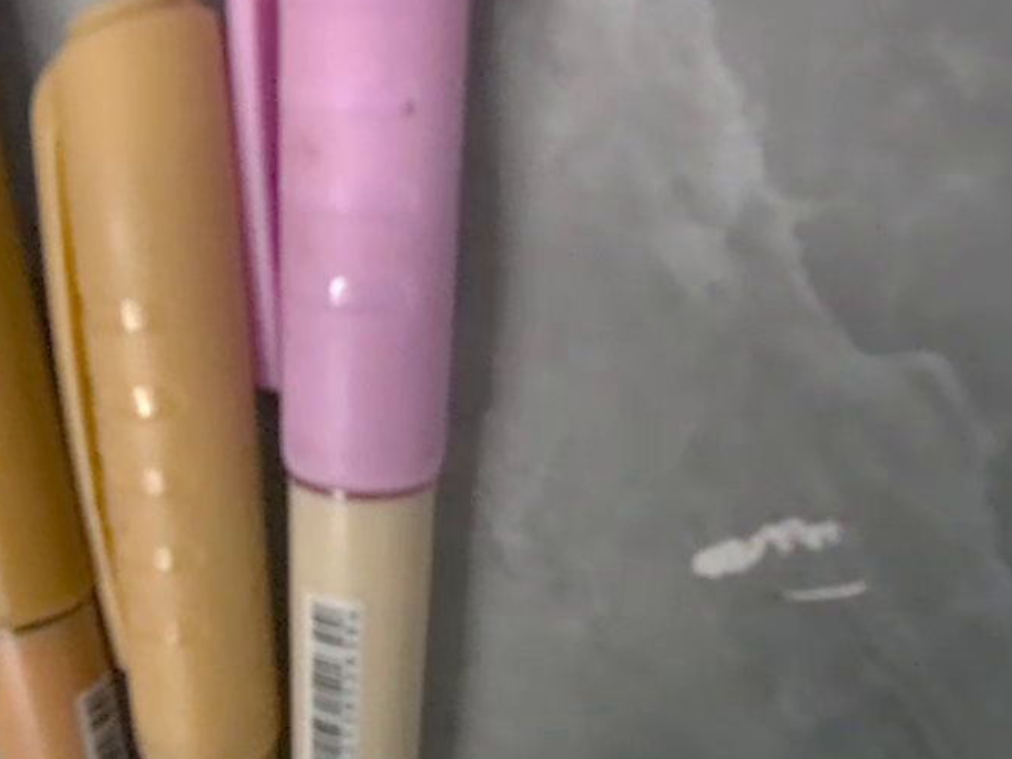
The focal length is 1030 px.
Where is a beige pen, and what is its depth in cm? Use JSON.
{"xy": [134, 98], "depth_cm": 7.2}
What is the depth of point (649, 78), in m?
0.076
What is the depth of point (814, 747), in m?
0.091
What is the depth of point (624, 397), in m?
0.084
